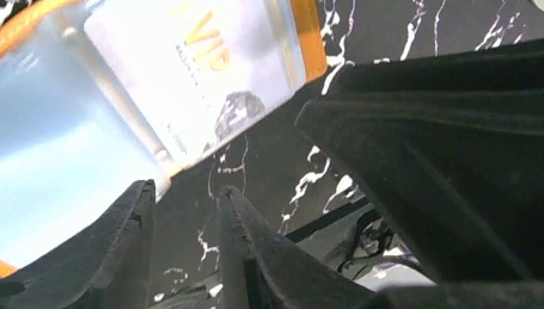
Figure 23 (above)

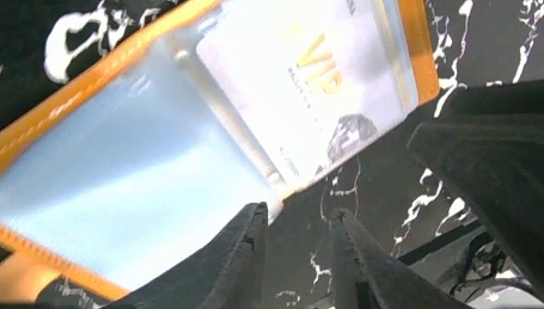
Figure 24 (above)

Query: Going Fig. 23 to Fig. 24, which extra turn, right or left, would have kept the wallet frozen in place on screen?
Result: right
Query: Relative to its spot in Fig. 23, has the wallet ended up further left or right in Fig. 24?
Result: right
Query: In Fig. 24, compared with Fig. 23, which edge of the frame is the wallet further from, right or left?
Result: left
